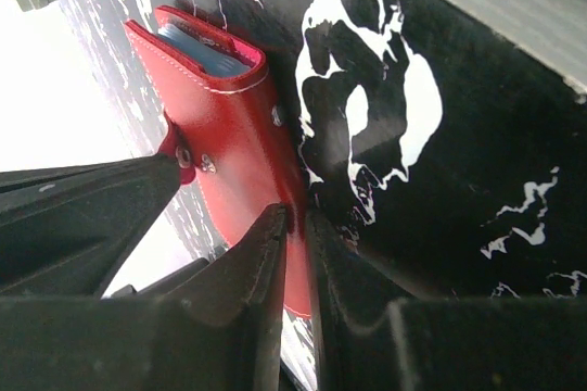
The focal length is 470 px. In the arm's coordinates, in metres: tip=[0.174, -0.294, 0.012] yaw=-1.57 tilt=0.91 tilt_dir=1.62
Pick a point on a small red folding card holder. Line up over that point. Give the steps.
Small red folding card holder: pixel (220, 112)
Going straight down, the gripper lands at: (308, 206)
Gap right in the image ≈ -0.020 m
Gap up in the image ≈ 0.037 m
Image right, in the arm's axes = (cos(yaw), sin(yaw)) = (cos(-1.57), sin(-1.57)) = (0.001, -1.000)
Image up, in the arm's axes = (-sin(yaw), cos(yaw)) = (1.000, 0.001)
Move = gap right * image right + gap up * image up = -0.020 * (0.001, -1.000) + 0.037 * (1.000, 0.001) = (0.037, 0.020) m
Goal = tip + move = (0.174, -0.294) + (0.037, 0.020) = (0.211, -0.274) m
Length of the move = sqrt(0.037^2 + 0.020^2) = 0.042 m
Lined up to begin with (within 0.02 m)? 0.042 >= 0.02, so no
